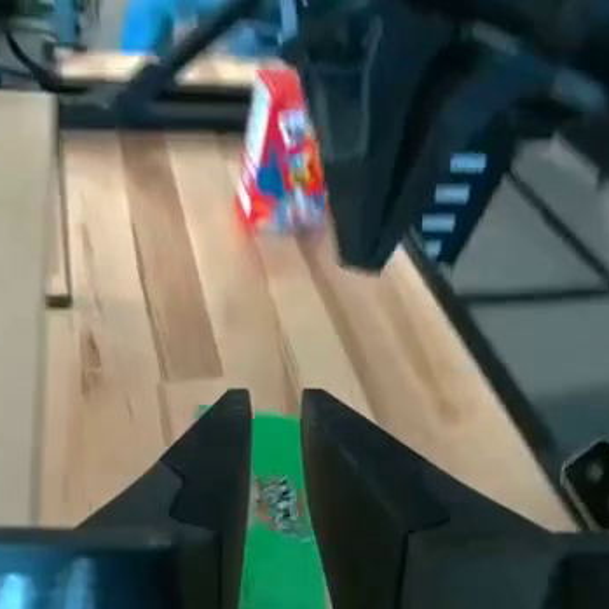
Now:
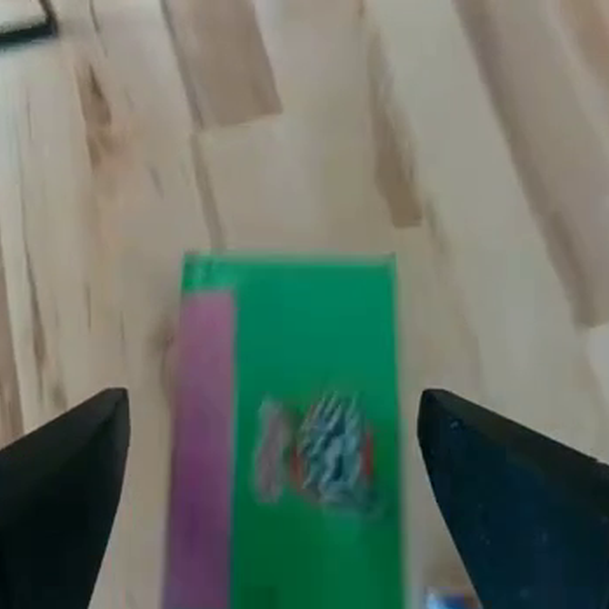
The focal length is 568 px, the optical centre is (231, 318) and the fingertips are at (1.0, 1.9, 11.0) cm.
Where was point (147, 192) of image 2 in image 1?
[123, 418]
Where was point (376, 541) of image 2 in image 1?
[309, 553]
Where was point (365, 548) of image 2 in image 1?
[299, 555]
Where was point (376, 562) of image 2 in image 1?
[309, 565]
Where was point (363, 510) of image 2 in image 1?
[298, 535]
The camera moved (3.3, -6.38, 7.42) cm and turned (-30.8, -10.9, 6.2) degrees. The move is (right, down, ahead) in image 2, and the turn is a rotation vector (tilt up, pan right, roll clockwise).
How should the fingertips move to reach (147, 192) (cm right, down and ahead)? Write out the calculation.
Match in image 1: (123, 418)
Lens distortion: small
Corrected for the turn = (123, 418) rotated by (30.8, 10.9, -6.2) degrees = (227, 108)
Disparity in y = 108 − 192 = -84 px
Pixels from centre = 108 − 318 = -210 px
Depth = (focal length × move down − pixels from centre × move ahead) ÷ disparity = (568 × (-6.38) − (-210) × 7.42) ÷ (-84) = (-3623.84 − (-1558.2)) ÷ (-84) = -2065.64 ÷ (-84) = 24.6 cm
Right of the camera = (x − centre x) × depth ÷ focal length = (147 − 231) × 24.6 ÷ 568 = -3.6 cm
Down from the camera = (y − centre y) × depth ÷ focal length = (192 − 318) × 24.6 ÷ 568 = -5.5 cm
From the fingertips = (right, down, depth) − fingertips = (-3.6, -5.5, 24.6) − (1.0, 1.9, 11.0) = (-4.6, -7.4, 13.6) cm
Between the fingers? no
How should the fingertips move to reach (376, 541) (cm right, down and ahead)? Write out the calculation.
Match in image 1: (309, 553)
Lens distortion: small
Corrected for the turn = (309, 553) rotated by (30.8, 10.9, -6.2) degrees = (425, 222)
Disparity in y = 222 − 541 = -319 px
Pixels from centre = 222 − 318 = -96 px
Depth = (focal length × move down − pixels from centre × move ahead) ÷ disparity = (568 × (-6.38) − (-96) × 7.42) ÷ (-319) = (-3623.84 − (-712.32)) ÷ (-319) = -2911.52 ÷ (-319) = 9.1 cm
Right of the camera = (x − centre x) × depth ÷ focal length = (376 − 231) × 9.1 ÷ 568 = 2.3 cm
Down from the camera = (y − centre y) × depth ÷ focal length = (541 − 318) × 9.1 ÷ 568 = 3.6 cm
From the fingertips = (right, down, depth) − fingertips = (2.3, 3.6, 9.1) − (1.0, 1.9, 11.0) = (1.3, 1.7, -1.9) cm
Between the fingers? yes
